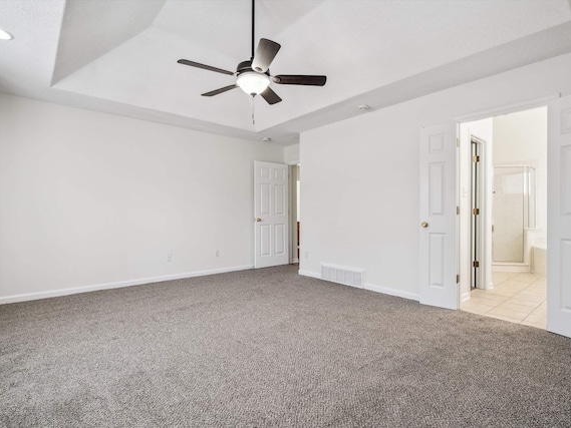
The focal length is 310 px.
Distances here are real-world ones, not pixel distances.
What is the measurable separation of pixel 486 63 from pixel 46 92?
491cm

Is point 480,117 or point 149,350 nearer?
point 149,350

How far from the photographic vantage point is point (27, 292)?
399cm

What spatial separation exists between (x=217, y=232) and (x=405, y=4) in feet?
14.4

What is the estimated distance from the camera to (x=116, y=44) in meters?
3.62

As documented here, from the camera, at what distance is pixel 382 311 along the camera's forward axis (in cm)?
348

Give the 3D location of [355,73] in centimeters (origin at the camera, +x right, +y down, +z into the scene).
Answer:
(84, -167, 365)

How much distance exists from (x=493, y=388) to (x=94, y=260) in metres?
4.81

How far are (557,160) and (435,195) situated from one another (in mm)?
1147

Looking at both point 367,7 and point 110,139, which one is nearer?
point 367,7

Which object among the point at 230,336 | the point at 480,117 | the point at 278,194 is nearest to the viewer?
the point at 230,336

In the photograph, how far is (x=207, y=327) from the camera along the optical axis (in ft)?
9.95

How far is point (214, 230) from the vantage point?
5.68m

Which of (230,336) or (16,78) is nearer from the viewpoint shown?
(230,336)

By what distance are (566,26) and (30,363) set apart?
483cm

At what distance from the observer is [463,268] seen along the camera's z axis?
12.9 feet

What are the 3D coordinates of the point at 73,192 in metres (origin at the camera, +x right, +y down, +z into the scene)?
(-2.93, -0.29, 4.29)

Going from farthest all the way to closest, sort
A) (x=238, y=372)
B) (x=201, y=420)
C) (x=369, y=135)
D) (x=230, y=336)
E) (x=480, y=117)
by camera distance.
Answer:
(x=369, y=135) → (x=480, y=117) → (x=230, y=336) → (x=238, y=372) → (x=201, y=420)

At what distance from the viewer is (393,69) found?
10.8ft

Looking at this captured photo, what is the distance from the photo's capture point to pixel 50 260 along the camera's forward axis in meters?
4.14

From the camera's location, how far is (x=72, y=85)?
144 inches

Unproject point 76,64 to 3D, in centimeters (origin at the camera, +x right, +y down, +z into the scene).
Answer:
(-233, -167, 346)

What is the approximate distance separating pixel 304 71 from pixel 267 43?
1.80m
